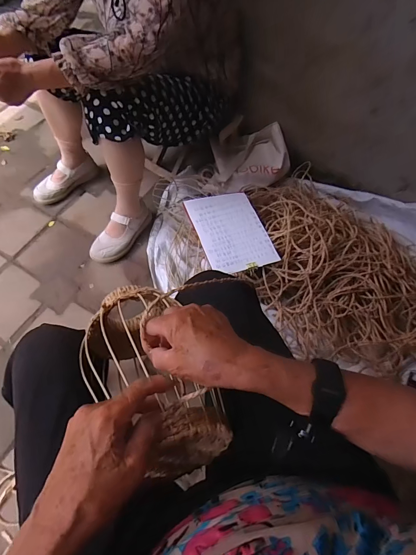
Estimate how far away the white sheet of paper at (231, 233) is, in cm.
89.5
